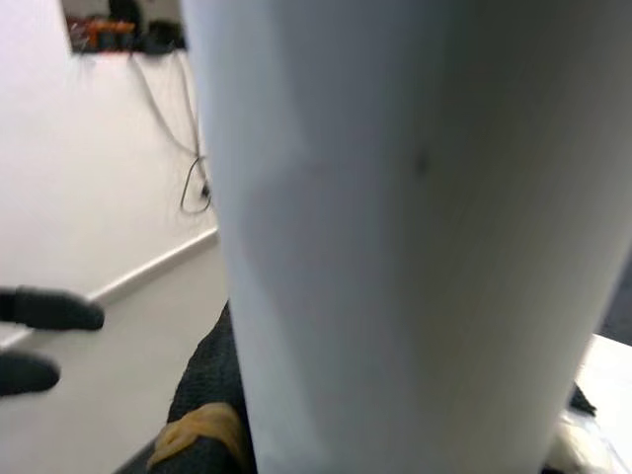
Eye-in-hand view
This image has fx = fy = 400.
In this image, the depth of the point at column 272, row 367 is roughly 61 mm.
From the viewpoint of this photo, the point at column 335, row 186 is 49 mm away.
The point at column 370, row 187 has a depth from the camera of 48 mm.
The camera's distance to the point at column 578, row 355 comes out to 61 mm.
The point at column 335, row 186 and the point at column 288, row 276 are 14 mm apart.
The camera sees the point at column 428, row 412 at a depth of 55 mm.
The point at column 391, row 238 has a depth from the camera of 49 mm.
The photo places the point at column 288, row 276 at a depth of 54 mm.
